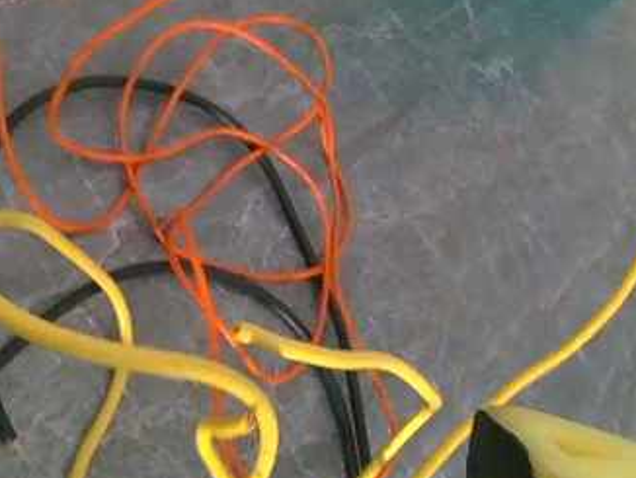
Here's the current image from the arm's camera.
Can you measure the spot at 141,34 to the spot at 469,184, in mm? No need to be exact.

142 mm

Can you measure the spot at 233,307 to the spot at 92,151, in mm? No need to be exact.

56 mm

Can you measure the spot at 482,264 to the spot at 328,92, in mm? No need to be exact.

86 mm

